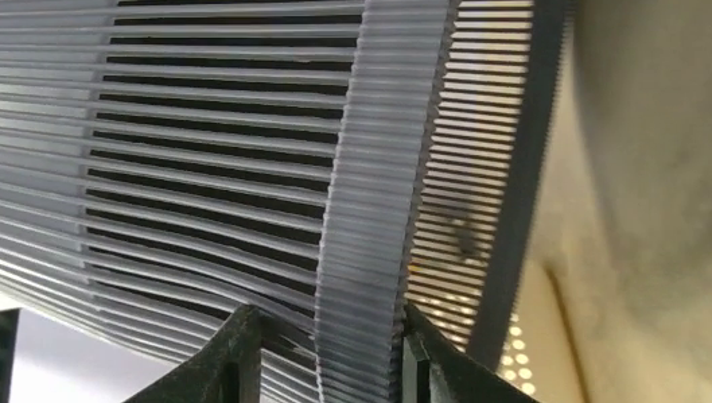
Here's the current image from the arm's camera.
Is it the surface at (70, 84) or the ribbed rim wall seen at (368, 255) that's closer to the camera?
ribbed rim wall seen at (368, 255)
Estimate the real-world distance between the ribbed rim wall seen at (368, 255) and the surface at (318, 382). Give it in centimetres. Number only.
3.5
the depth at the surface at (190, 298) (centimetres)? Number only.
14.3
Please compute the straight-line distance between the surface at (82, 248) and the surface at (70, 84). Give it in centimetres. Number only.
4.2
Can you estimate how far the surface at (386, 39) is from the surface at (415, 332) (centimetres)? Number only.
5.9
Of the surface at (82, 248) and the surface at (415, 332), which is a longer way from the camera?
surface at (82, 248)
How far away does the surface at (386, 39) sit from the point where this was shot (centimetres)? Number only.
11.9
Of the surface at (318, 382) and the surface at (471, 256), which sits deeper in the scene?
surface at (471, 256)
